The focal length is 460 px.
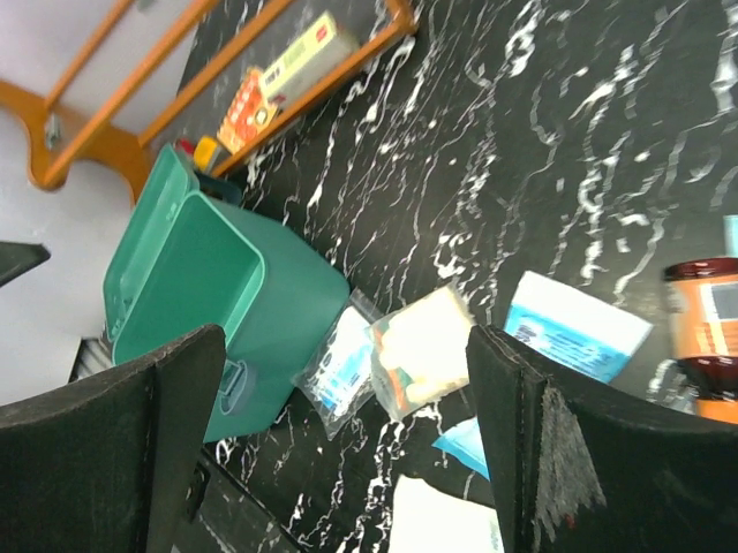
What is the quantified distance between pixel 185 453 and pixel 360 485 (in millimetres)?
353

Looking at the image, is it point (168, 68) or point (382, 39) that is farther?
point (168, 68)

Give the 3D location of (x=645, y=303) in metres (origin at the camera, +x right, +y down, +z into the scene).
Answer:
(0.194, 0.016, 0.317)

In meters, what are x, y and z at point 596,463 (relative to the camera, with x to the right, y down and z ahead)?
(0.035, 0.028, 0.069)

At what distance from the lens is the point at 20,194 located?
2.112 feet

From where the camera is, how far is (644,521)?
0.205 ft

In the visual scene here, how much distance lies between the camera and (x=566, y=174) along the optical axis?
361 millimetres

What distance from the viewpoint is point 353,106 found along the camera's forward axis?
0.51 meters

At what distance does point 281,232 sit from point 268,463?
25.7 cm

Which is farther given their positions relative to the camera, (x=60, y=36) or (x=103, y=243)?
(x=103, y=243)

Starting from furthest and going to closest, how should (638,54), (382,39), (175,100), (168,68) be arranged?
(168,68), (175,100), (382,39), (638,54)

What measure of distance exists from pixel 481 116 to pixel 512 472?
1.213 ft

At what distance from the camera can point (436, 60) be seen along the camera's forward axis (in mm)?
450

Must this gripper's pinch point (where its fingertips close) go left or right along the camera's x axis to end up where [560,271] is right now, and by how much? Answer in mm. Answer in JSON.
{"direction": "right", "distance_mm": 158}

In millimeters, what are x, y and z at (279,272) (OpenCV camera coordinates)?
(-79, -7, 399)

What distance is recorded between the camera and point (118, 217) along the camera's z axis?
750mm

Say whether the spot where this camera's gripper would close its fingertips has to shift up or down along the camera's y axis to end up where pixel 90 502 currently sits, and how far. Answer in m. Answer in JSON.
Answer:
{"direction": "down", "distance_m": 0.020}

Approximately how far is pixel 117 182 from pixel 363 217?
0.49 metres

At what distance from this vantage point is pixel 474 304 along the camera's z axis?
1.281 ft

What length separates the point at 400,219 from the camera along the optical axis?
1.466ft

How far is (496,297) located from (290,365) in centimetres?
21.1

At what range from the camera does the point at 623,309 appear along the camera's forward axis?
12.77 inches

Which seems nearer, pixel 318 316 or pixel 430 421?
pixel 430 421

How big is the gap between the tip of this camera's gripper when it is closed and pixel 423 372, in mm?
249

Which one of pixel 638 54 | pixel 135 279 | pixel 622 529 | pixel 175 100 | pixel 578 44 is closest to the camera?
pixel 622 529

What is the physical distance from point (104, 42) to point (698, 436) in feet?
2.27

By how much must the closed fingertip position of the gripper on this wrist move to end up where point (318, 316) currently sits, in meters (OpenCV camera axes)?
(-0.041, 0.018, 0.292)
